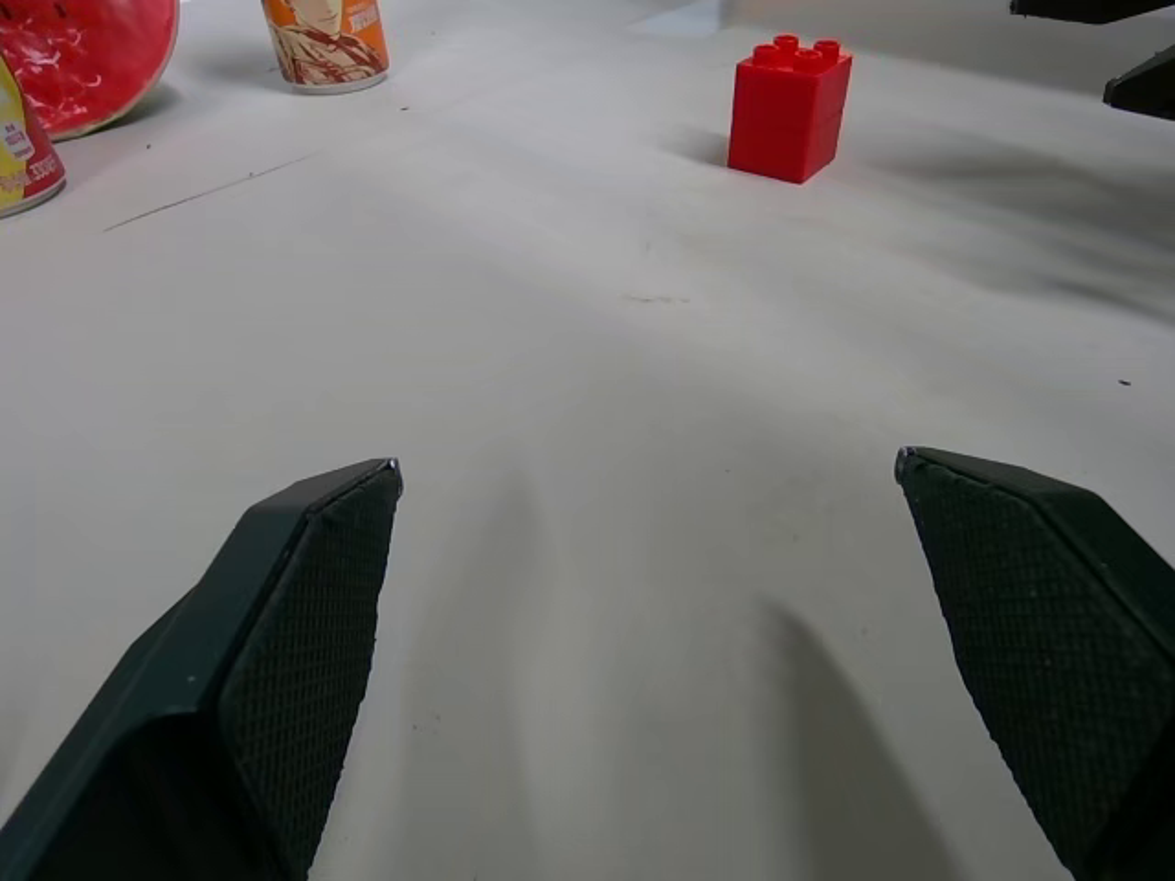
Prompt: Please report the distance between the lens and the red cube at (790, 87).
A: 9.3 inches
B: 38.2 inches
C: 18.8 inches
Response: A

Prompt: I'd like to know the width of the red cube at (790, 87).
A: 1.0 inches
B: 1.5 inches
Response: B

